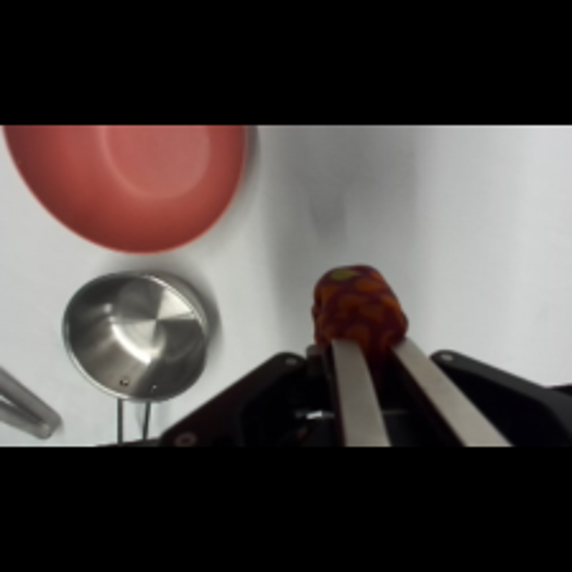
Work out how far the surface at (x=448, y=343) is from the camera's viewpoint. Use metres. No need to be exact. 0.34 m.
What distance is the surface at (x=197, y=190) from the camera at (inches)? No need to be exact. 11 in.
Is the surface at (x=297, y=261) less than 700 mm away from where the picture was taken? Yes.
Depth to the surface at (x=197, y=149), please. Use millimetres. 274 mm.
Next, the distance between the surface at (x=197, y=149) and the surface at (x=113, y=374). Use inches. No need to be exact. 9 in.
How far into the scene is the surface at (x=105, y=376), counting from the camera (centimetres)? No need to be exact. 31 cm.
